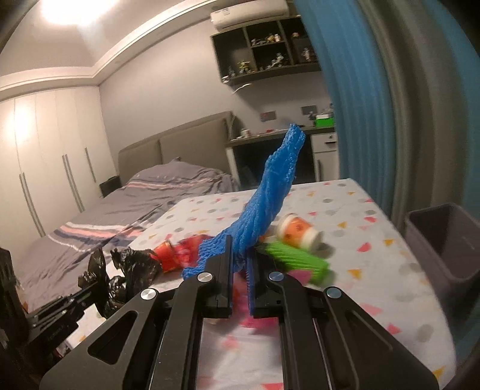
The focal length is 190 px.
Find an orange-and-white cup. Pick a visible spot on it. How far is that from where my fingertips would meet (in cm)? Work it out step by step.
Where the fingertips would meet: pixel (240, 248), depth ~ 12.9 cm
Orange-and-white cup: pixel (300, 231), depth ~ 33.9 cm
Forward = object depth - fingertip depth = 33.9 - 12.9 = 21.0 cm
Right of the fingertips ~ 11.6 cm
Down from the fingertips ~ 3.0 cm
Straight-line distance = sqrt(forward**2 + right**2 + down**2) = sqrt(21.0**2 + 11.6**2 + 3.0**2) = 24.2 cm
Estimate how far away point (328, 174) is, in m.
1.389
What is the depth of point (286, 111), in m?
1.793
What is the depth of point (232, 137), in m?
1.819
